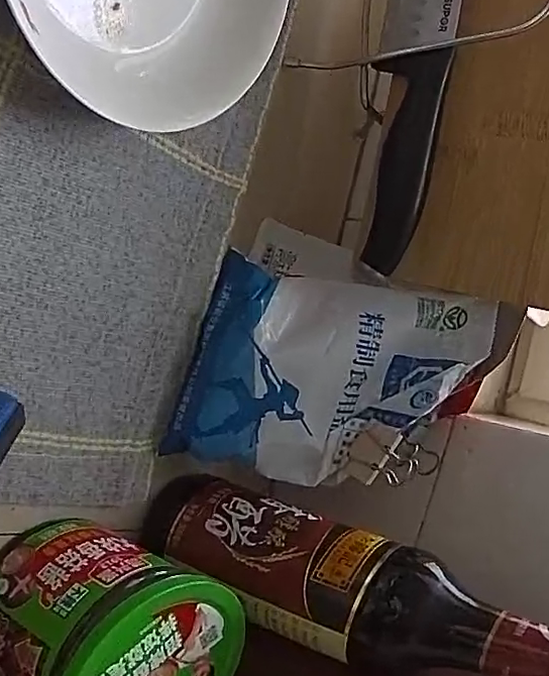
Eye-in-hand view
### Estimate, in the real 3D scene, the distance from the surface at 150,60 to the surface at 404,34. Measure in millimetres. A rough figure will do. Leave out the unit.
163

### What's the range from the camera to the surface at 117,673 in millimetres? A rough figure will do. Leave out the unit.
283

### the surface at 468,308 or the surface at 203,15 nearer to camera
surface at 203,15

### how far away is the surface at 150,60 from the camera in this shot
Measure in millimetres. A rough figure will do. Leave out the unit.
304

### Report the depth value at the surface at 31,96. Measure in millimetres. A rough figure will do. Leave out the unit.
270

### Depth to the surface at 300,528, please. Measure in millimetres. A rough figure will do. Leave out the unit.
365

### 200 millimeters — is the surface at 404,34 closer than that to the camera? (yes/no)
no

